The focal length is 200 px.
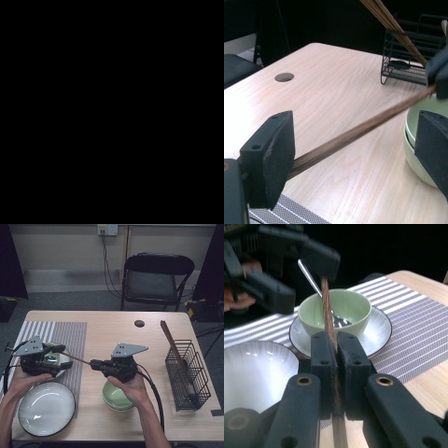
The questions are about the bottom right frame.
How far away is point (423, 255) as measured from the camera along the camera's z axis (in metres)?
1.400

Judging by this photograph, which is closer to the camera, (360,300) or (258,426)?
(258,426)

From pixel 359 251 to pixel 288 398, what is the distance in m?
1.675

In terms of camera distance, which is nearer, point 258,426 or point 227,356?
point 258,426

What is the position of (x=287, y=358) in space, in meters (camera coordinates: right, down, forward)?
(-0.077, 0.036, 0.313)

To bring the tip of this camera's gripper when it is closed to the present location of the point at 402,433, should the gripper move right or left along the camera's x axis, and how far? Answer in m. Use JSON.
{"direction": "right", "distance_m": 0.019}

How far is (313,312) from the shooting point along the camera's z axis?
1.252 ft

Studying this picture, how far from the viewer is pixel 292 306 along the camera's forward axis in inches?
5.75

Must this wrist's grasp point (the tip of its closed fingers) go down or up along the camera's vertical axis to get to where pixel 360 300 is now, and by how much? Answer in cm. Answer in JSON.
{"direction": "up", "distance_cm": 6.8}

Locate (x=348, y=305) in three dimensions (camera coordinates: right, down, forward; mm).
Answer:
(23, -57, 385)

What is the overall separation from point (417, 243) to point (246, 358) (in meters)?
1.425

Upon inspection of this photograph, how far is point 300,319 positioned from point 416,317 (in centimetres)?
24.2

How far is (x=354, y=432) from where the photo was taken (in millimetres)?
251

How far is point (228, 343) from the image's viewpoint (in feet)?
1.312

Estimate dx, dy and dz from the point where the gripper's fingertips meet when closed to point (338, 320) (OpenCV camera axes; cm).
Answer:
(0.6, -3.4, 25.4)

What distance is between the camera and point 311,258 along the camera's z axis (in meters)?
0.193

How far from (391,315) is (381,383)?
1.258 feet

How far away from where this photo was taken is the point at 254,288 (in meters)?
0.146

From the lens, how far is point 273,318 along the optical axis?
46.3cm

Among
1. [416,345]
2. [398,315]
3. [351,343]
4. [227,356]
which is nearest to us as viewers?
[351,343]

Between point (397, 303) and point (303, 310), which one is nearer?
point (303, 310)

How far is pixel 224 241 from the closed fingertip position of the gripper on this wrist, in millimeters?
134

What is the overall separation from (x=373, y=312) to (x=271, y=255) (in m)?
0.250

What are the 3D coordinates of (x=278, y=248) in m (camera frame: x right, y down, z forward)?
(-0.056, -0.085, 0.193)

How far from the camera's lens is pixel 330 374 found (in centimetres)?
7.8

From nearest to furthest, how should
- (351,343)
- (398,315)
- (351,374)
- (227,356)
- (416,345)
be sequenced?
(351,374) → (351,343) → (227,356) → (416,345) → (398,315)

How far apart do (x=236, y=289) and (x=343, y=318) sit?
0.803ft
